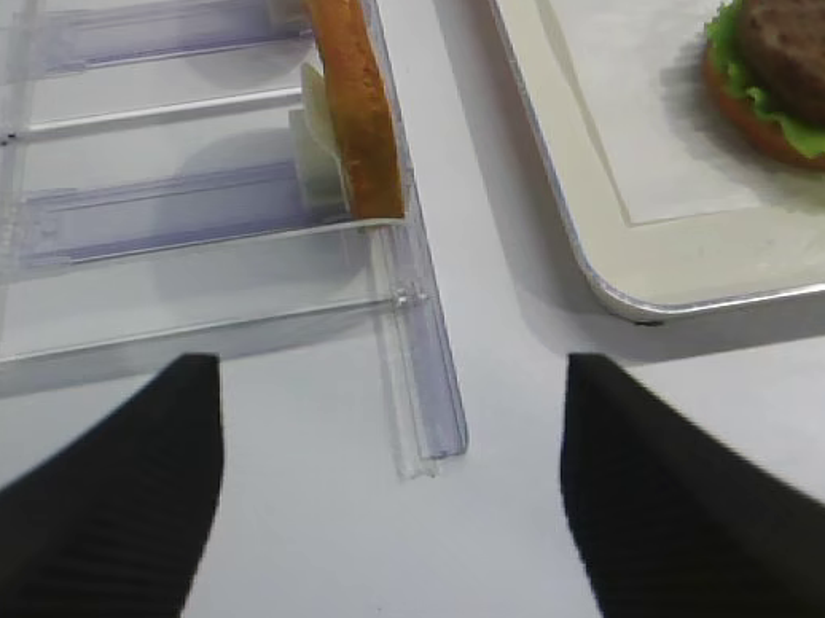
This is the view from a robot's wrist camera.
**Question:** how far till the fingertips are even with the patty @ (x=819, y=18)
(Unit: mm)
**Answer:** Around 232 millimetres

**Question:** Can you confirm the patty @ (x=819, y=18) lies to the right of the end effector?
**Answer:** Yes

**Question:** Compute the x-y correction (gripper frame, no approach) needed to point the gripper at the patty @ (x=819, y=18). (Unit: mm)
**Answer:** Right 179 millimetres; up 32 millimetres

